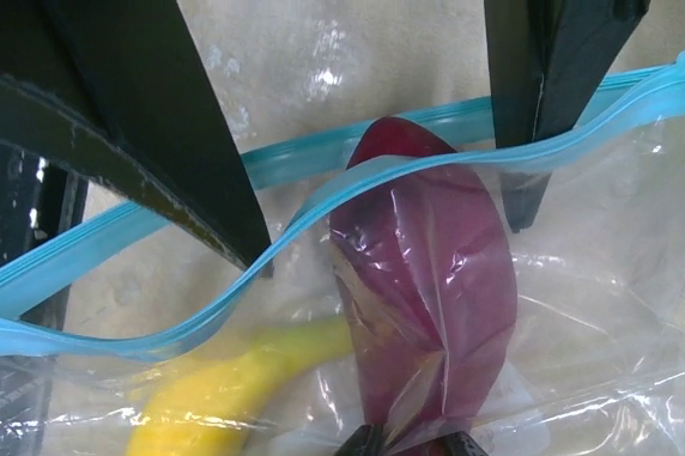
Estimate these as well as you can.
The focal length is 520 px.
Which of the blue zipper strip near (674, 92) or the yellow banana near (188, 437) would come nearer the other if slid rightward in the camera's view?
the yellow banana
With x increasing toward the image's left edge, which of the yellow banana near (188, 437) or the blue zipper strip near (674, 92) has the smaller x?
the blue zipper strip
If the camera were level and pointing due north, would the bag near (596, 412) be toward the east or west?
east
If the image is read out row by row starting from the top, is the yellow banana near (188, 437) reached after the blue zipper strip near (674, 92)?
yes
